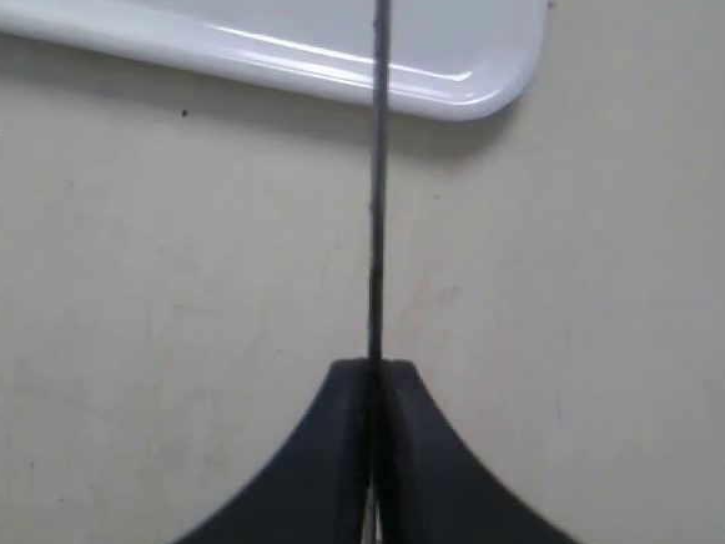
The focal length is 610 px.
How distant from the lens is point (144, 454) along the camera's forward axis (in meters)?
0.204

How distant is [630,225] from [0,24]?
22.5 cm

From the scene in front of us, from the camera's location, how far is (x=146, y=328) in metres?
0.203

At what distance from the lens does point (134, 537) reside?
204mm

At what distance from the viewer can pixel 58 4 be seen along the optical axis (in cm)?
19.4

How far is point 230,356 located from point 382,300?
5.5 centimetres

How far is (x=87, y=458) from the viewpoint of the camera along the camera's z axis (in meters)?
0.201

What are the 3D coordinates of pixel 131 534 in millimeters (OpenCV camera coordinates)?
(-74, 84, 204)

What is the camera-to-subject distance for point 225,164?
0.679 ft

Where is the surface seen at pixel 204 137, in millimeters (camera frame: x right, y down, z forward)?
(-53, -45, 205)

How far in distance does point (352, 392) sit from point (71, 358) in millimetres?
135

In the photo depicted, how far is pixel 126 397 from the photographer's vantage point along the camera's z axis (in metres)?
0.203

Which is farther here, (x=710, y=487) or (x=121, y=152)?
(x=710, y=487)

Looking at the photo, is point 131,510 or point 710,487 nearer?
point 131,510

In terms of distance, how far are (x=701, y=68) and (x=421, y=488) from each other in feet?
0.756

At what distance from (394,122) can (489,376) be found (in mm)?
97

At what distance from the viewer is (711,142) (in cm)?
23.8

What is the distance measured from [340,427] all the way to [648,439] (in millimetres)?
187

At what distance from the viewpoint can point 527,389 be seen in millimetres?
227

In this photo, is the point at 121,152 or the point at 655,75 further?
the point at 655,75

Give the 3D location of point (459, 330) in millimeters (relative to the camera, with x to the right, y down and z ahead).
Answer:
(35, 21, 222)
